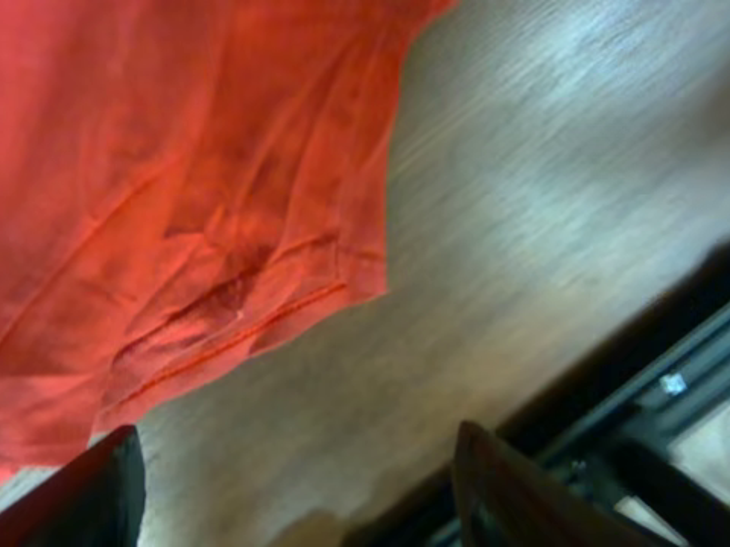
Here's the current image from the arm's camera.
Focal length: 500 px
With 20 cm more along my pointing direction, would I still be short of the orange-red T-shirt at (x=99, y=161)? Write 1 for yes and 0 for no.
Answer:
0
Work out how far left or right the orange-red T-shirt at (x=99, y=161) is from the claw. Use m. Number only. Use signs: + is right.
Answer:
-0.060
